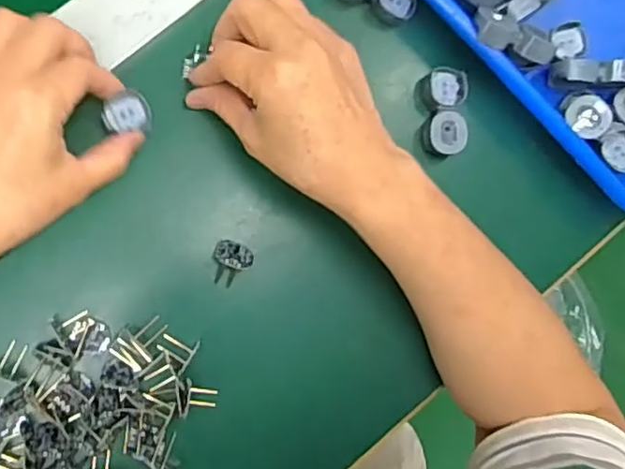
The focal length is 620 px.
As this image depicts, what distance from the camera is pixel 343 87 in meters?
0.347

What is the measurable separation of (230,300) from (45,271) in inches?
4.74

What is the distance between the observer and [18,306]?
358 millimetres

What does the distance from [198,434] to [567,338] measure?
0.238 metres

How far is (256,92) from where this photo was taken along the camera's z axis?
1.087 feet

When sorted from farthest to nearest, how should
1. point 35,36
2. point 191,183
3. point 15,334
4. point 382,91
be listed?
point 382,91 > point 191,183 > point 15,334 > point 35,36

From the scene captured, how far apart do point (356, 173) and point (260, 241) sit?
0.307ft

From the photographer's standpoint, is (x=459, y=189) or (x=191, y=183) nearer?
(x=191, y=183)

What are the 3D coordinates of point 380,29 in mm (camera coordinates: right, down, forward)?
(44, -138, 437)

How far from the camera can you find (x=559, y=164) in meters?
0.464

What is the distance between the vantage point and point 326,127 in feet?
1.111

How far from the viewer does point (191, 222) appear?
0.399 m

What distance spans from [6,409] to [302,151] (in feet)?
0.752

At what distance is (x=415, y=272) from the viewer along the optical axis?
37.0cm

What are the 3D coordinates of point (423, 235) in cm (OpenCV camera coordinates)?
(6.0, 0.1, 35.7)

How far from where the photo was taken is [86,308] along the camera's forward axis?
0.374 metres

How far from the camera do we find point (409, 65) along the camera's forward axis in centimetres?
43.8

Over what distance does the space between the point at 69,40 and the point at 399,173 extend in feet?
0.650

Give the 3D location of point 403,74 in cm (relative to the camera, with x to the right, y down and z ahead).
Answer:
(5.9, -10.7, 43.8)

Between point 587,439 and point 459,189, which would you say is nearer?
point 587,439

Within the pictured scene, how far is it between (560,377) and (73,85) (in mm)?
330

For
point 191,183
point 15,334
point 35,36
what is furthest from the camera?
point 191,183

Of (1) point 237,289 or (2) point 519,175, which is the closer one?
(1) point 237,289
